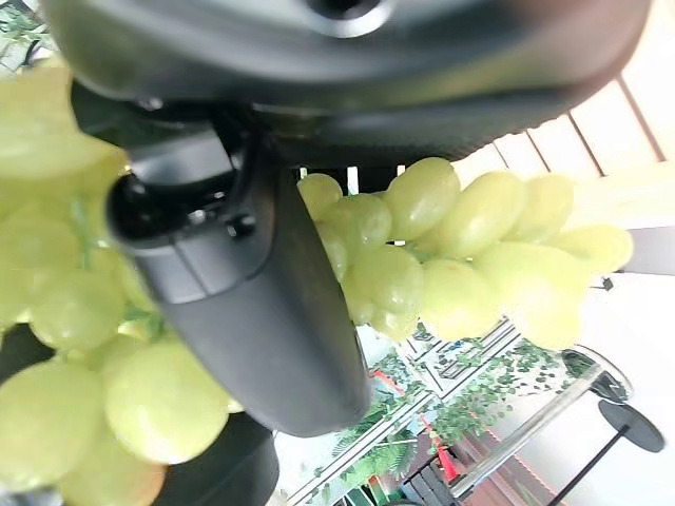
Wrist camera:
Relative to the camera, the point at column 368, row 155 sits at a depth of 3.0 inches.
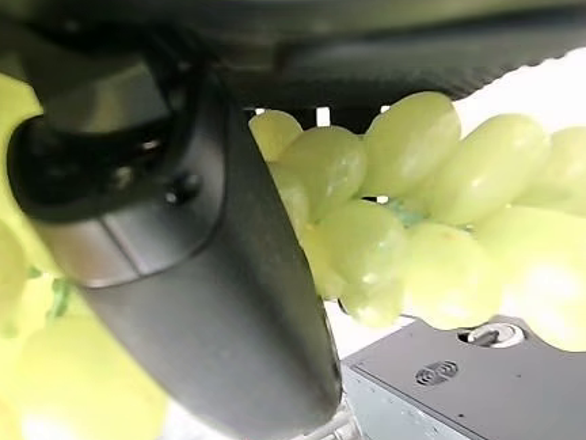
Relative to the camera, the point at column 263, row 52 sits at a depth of 2.5 inches.
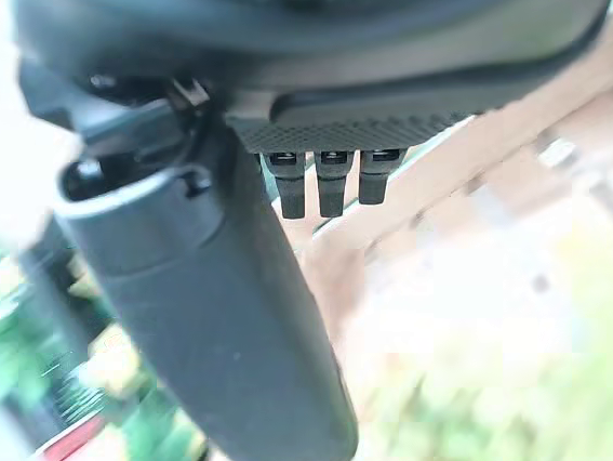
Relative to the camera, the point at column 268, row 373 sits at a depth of 2.8 inches.
